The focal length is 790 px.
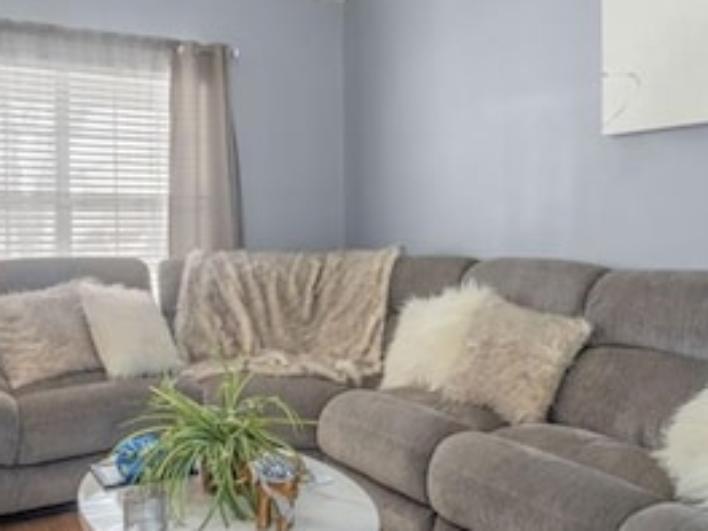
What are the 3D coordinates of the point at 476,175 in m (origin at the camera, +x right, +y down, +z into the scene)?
(0.58, -0.42, 3.67)

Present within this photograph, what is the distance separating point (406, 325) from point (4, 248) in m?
2.00

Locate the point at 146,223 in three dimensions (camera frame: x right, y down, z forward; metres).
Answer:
(-1.08, -0.22, 4.20)

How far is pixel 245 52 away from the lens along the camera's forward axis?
4377mm

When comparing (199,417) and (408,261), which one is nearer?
(199,417)

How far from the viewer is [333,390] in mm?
3200

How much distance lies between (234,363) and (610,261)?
1.64 metres

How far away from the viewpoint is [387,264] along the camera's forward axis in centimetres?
369

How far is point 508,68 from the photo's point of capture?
344 centimetres

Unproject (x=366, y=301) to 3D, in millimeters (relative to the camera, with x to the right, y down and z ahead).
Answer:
(64, 161, 3637)

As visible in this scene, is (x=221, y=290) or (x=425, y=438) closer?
(x=425, y=438)

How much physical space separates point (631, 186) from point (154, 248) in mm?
2476

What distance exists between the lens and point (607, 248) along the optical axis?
299cm

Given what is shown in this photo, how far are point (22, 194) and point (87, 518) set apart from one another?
233 cm

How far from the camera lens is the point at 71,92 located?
394 centimetres

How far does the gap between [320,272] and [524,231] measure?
1.01m

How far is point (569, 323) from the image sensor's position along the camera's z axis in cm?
268

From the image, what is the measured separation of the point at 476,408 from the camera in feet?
8.88

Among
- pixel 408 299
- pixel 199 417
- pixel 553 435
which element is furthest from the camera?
pixel 408 299

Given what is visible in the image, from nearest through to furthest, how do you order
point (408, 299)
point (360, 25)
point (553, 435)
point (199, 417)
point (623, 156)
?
point (199, 417), point (553, 435), point (623, 156), point (408, 299), point (360, 25)

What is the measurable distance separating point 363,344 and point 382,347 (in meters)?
0.09

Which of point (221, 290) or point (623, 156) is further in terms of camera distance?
point (221, 290)

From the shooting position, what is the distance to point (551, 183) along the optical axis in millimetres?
3226
